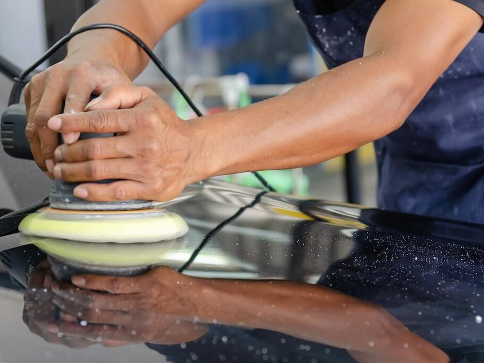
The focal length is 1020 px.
**Tell me the actual length of the yellow foam polishing pad at (105, 225). Reply in plain English.**
around 17.5 cm

